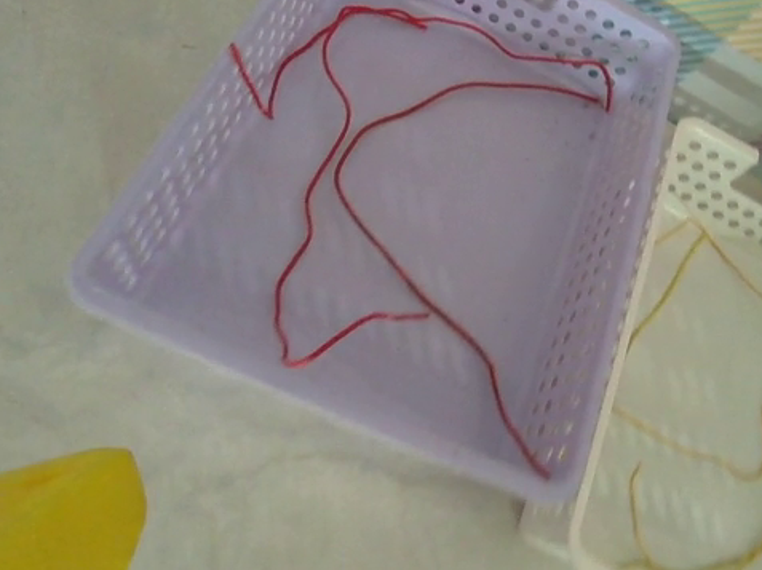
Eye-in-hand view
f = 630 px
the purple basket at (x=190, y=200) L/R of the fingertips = left
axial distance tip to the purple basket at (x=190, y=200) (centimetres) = 26.9
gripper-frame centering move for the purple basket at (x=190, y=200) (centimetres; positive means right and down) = -15.1, 6.4
